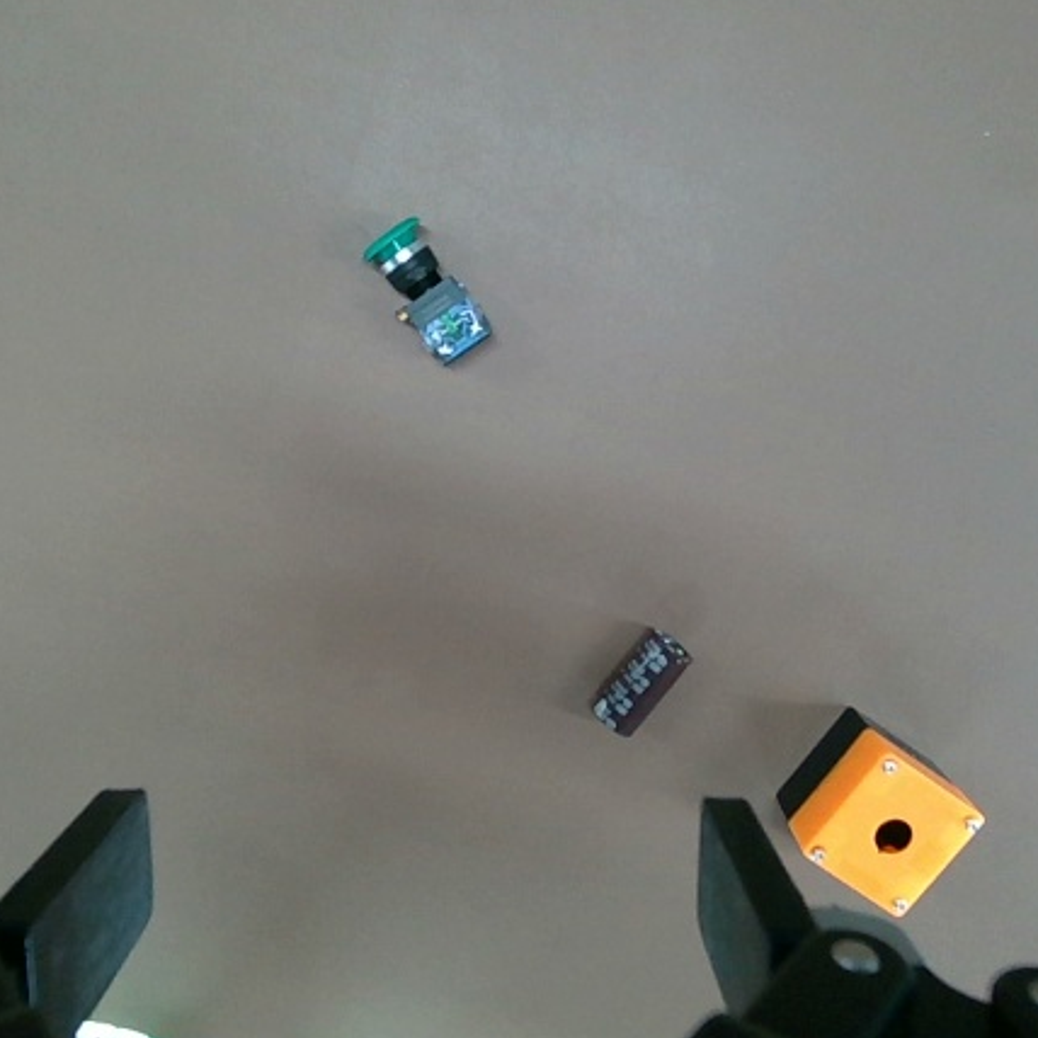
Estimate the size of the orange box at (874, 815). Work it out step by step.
Actual size ≈ 8.5 cm
Opposite edges: (829, 871), (923, 757)
Size in the image = sqrt((923 - 829)^2 + (871 - 757)^2) = 148 px
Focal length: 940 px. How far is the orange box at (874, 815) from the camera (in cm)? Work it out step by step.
Depth = focal length * actual size / size in the image = 940 * 8.5 / 148 = 54.0 cm
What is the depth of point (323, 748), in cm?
59.4
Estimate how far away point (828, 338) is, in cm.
53.9
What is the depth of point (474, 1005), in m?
0.624
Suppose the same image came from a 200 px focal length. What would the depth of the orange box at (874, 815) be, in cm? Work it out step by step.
Depth = focal length * actual size / size in the image = 200 * 8.5 / 148 = 11.5 cm
